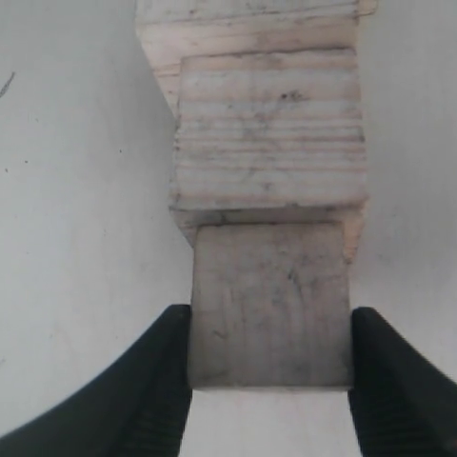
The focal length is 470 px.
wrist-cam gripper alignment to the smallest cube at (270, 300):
right: 1 millimetre, up: 11 millimetres
